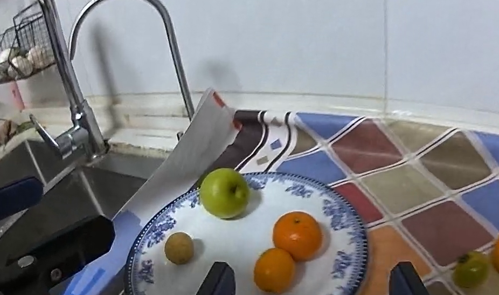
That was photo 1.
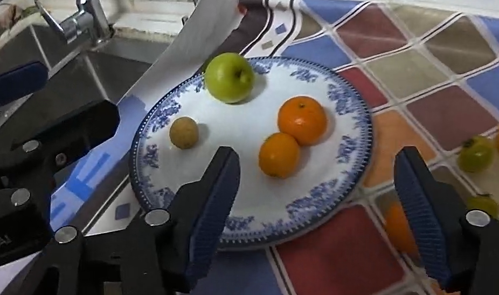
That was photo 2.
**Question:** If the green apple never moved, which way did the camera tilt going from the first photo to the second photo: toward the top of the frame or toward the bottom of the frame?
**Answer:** toward the bottom of the frame

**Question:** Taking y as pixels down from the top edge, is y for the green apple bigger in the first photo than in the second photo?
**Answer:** yes

